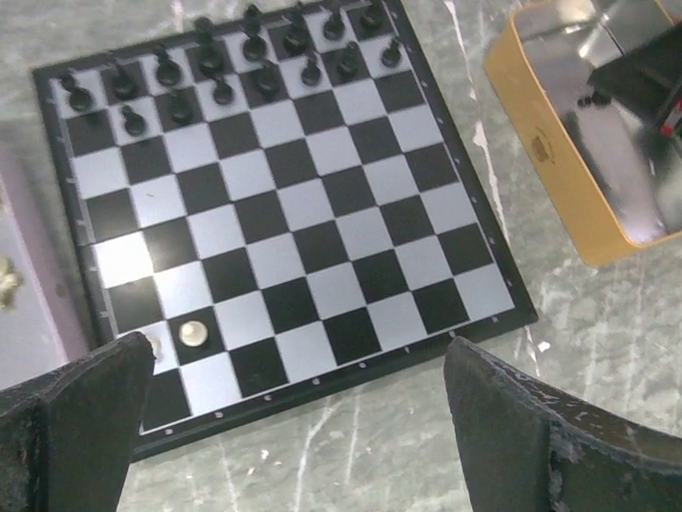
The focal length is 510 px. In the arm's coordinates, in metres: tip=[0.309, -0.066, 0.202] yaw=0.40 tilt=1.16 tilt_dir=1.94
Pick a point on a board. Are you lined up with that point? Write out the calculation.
Board: at (286, 222)
Going straight down, the gripper lands at: (289, 385)
Error right in the picture ≈ -0.005 m
Error up in the picture ≈ 0.109 m
Picture right, in the arm's axes = (cos(yaw), sin(yaw)) = (cos(0.40), sin(0.40)) = (0.921, 0.389)
Picture up, in the arm's axes = (-sin(yaw), cos(yaw)) = (-0.389, 0.921)
Move = error right × picture right + error up × picture up = -0.005 × (0.921, 0.389) + 0.109 × (-0.389, 0.921) = (-0.047, 0.098) m
New position = tip + move = (0.309, -0.066) + (-0.047, 0.098) = (0.262, 0.032) m
Length of the move = √((-0.047)² + 0.098²) = 0.109 m
Lined up (within 0.02 m)? 0.109 ≥ 0.02, so no
